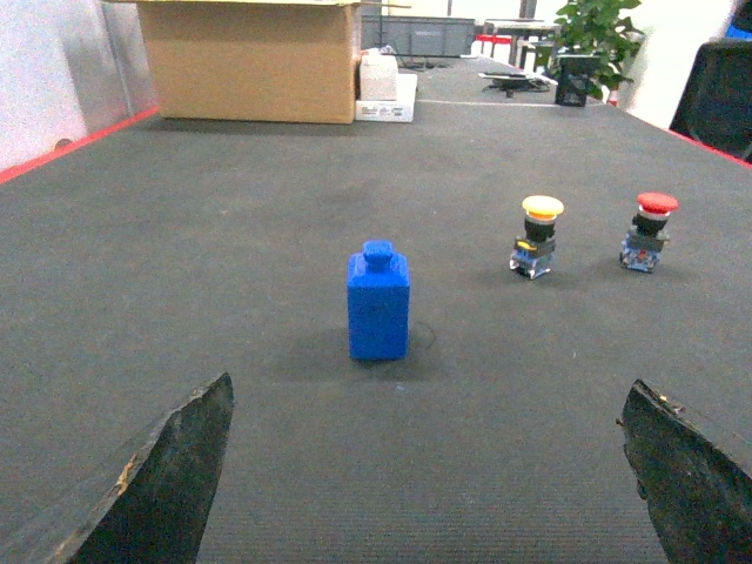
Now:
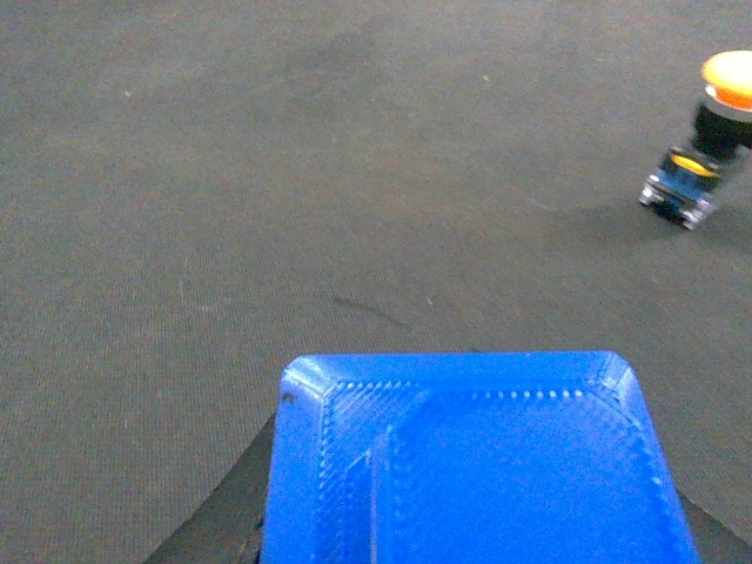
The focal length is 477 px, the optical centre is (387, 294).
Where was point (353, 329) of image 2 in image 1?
hidden
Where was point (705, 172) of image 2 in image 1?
[531, 247]
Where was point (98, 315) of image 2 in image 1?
[228, 304]
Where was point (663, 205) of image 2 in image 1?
[519, 268]
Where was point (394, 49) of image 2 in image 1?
[381, 196]
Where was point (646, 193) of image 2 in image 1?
[511, 263]
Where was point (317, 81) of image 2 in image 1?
[336, 210]
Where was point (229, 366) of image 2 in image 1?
[298, 323]
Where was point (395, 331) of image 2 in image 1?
hidden
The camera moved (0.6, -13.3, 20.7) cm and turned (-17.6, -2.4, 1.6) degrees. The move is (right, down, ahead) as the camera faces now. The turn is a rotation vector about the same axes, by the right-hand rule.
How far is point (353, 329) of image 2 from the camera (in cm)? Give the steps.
Same point in image 1: hidden, so can't triangulate
Depth ~ 21.8 cm
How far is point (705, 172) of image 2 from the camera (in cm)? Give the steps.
Same point in image 1: (531, 247)
Lens distortion: small
With the camera's turn undone = (531, 247) rotated by (17.6, 2.4, -1.6) degrees = (563, 82)
Parallax in x = 563 - 705 = -142 px
Pixels from centre = 563 - 387 = 176 px
Depth = (focal length * move right - pixels from centre * move ahead) / parallax = (477 * 0.6 - 176 * 20.7) / (-142) = (286.2 - 3643.2) / (-142) = -3357 / (-142) = 23.6 cm
